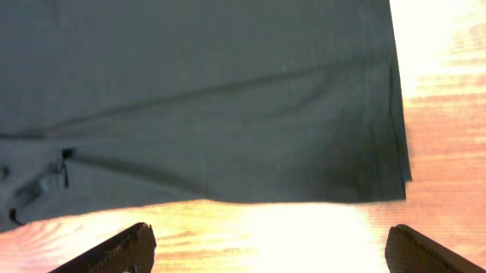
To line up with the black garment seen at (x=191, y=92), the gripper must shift left.
